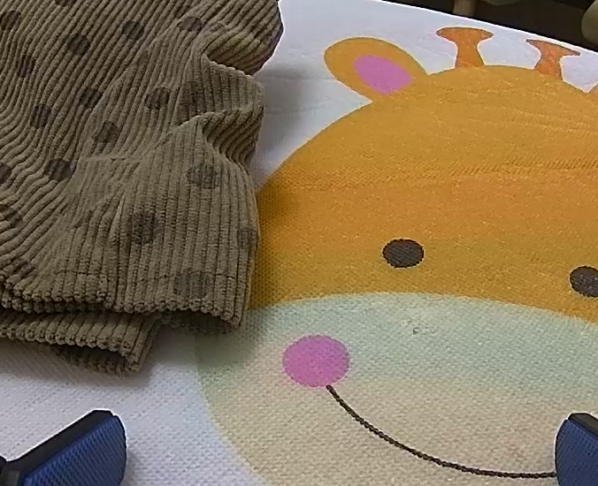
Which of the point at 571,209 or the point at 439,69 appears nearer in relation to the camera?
the point at 571,209

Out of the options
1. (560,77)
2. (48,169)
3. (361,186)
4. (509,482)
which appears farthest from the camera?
(560,77)

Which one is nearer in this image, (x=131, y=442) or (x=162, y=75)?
(x=131, y=442)

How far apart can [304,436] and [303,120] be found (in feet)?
0.526

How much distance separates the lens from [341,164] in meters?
0.247

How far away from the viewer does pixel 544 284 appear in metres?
0.188

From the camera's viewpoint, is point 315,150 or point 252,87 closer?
point 252,87

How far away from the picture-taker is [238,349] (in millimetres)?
173

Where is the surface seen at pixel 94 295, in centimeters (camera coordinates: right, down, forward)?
(-5.2, 1.3, 16.2)

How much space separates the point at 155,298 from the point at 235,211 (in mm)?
34

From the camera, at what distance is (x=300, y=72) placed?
1.040 ft

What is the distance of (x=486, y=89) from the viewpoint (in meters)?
0.292

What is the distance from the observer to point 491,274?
0.633ft

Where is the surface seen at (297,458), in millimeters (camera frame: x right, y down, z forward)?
(-1, 48, 144)

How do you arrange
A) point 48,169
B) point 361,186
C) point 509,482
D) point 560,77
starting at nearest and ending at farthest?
point 509,482 < point 48,169 < point 361,186 < point 560,77

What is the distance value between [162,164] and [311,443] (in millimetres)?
89

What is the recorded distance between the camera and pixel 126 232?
6.79 inches

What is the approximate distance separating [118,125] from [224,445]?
121 mm

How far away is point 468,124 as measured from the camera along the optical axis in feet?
0.877

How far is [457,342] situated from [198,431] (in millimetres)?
71

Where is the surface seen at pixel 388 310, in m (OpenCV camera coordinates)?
(0.025, 0.019, 0.182)

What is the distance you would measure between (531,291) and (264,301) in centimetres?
7.7

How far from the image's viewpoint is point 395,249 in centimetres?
20.5
